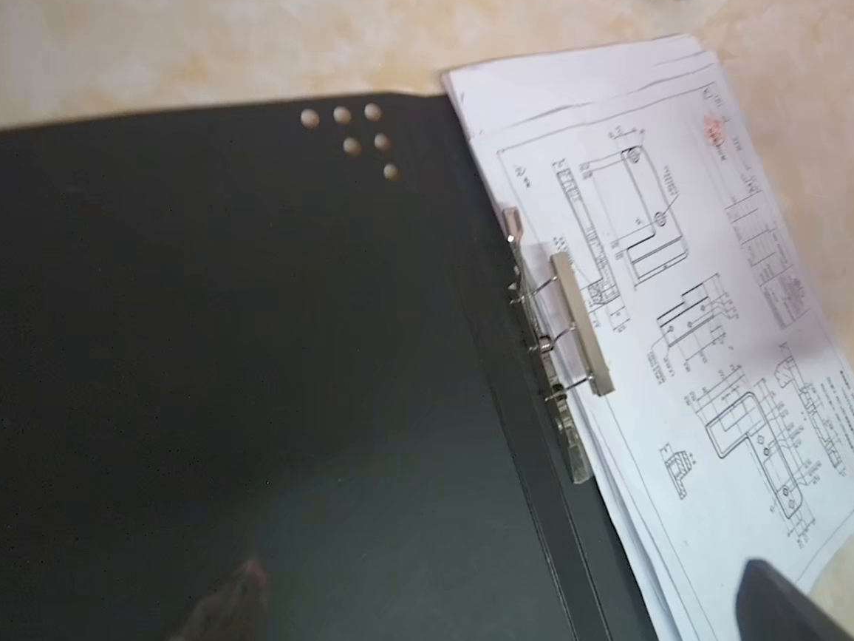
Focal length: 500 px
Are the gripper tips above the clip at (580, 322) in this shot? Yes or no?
no
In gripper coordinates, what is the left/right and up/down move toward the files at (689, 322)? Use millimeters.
119 millimeters right; 55 millimeters down
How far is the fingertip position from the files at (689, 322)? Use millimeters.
239 millimeters
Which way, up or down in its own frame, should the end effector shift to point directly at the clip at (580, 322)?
down
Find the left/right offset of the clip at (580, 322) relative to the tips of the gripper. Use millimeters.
42 millimeters right
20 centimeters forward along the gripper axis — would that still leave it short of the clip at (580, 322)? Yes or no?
no
